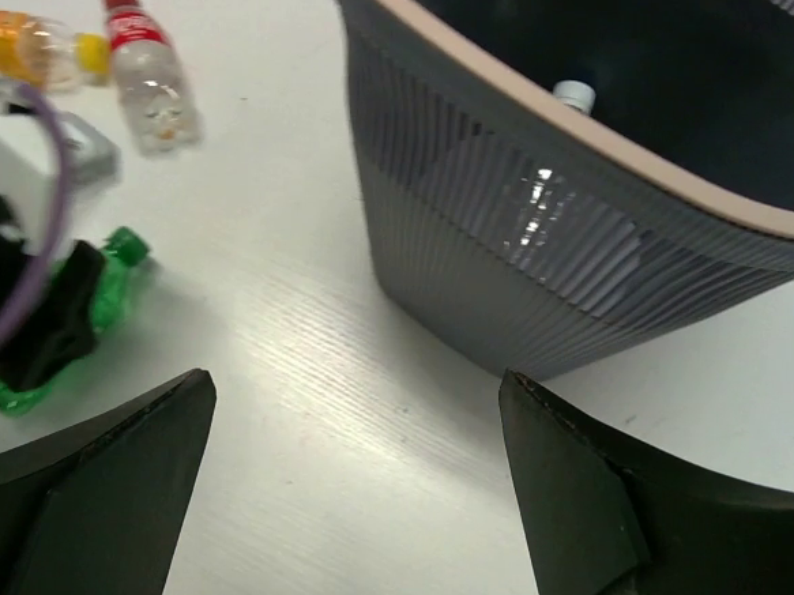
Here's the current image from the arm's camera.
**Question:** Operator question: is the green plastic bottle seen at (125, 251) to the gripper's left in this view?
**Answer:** yes

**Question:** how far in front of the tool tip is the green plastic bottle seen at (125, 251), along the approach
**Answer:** 22.6 centimetres more.

